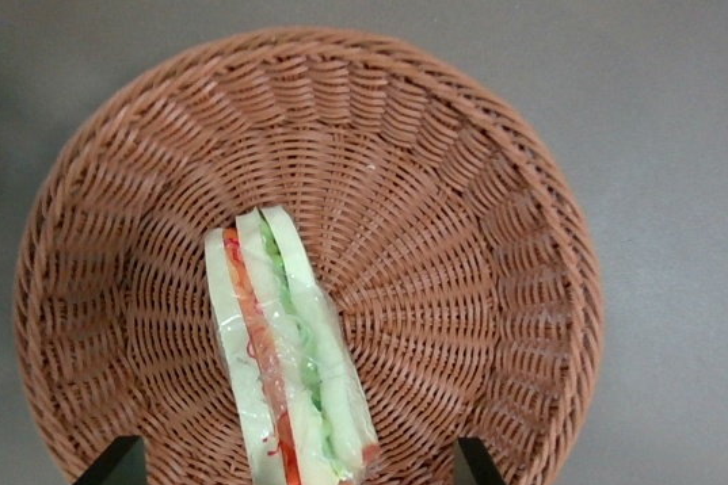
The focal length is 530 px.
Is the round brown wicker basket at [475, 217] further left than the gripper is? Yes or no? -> no
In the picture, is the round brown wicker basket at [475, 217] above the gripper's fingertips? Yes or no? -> yes
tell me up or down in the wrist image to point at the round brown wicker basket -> up
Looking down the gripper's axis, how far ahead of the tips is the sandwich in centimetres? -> 6
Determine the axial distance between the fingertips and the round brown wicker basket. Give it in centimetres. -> 14
